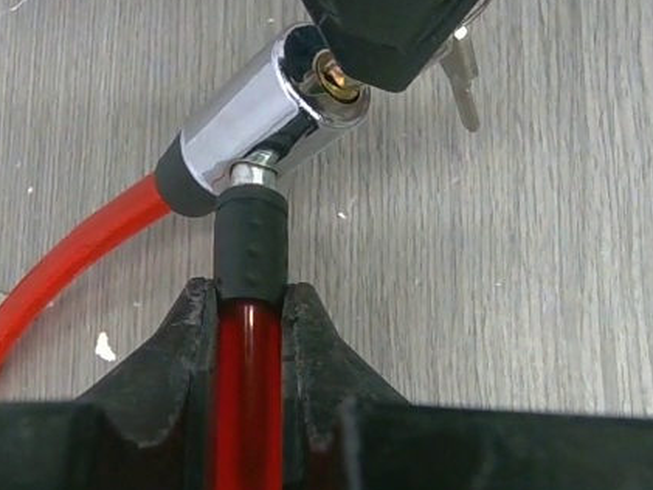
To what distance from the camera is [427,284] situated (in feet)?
0.73

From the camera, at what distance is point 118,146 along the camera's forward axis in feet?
0.79

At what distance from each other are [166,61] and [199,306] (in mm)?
148

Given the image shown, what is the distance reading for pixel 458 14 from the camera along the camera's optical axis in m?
0.10

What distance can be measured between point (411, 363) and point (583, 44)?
0.12 metres

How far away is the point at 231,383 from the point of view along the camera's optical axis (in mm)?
122

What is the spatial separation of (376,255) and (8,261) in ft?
0.45

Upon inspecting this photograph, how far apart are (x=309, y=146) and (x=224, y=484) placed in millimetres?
67

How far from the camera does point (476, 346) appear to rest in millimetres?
218

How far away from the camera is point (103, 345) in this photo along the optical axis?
0.23 m

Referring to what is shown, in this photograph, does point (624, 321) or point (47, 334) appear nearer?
point (624, 321)

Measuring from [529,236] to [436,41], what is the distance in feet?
0.40

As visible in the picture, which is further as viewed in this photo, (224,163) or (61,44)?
(61,44)

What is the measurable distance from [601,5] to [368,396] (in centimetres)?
18.8

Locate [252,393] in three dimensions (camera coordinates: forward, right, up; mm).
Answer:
(121, -14, -27)

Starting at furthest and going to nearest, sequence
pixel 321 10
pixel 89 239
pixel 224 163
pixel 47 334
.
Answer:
pixel 47 334, pixel 89 239, pixel 224 163, pixel 321 10

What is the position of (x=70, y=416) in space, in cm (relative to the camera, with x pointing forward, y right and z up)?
(3.9, -1.5, -1.0)

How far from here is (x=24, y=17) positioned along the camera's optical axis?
0.25 m

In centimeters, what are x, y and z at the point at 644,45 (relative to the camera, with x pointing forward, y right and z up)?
(22.1, 10.0, 6.4)

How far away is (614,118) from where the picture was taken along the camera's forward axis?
0.721 ft

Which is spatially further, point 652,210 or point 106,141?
point 106,141

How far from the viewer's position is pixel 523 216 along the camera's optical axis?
220 millimetres

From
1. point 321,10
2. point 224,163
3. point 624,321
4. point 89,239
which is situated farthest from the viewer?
point 624,321
